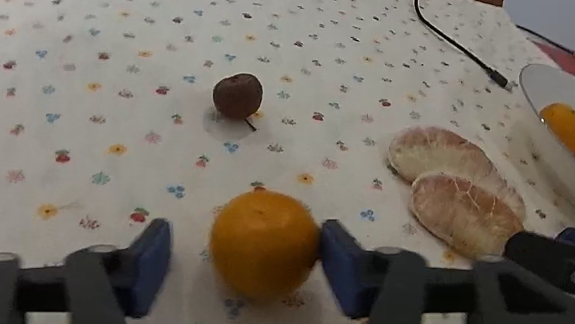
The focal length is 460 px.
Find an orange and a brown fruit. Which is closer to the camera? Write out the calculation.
Orange: at (264, 236), depth ≈ 13.5 cm
Brown fruit: at (237, 97), depth ≈ 22.9 cm
Depths: 13.5 < 22.9
Closer to the camera: orange
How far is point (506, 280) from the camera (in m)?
0.083
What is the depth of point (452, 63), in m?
0.371
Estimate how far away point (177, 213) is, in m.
0.180
